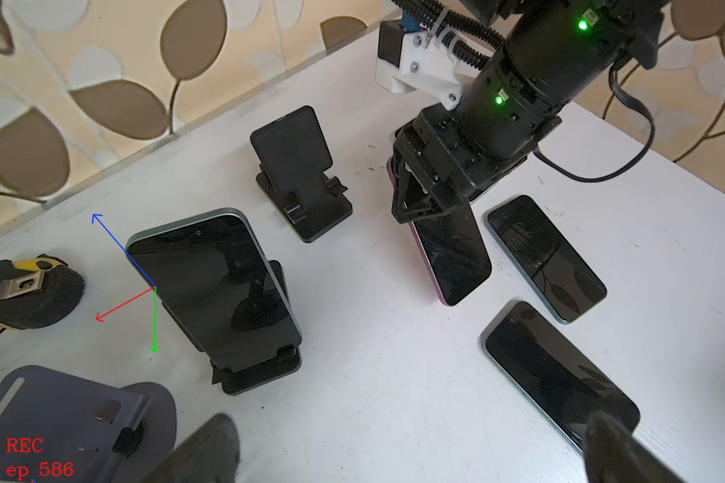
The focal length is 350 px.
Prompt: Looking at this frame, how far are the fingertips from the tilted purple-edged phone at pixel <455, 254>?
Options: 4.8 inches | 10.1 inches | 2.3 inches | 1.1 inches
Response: 10.1 inches

